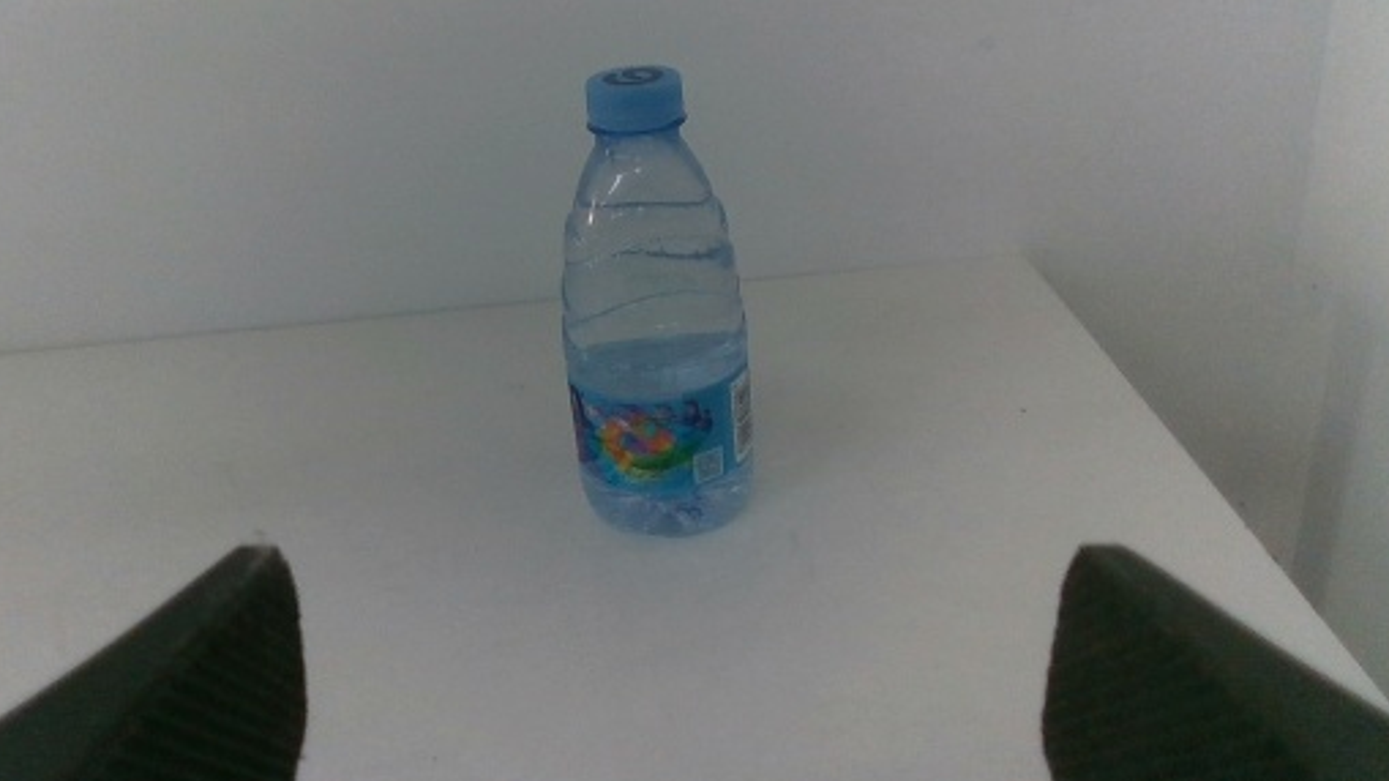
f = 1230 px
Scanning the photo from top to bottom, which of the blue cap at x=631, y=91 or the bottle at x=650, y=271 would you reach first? The blue cap
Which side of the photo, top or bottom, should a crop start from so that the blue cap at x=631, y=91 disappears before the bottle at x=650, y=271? Top
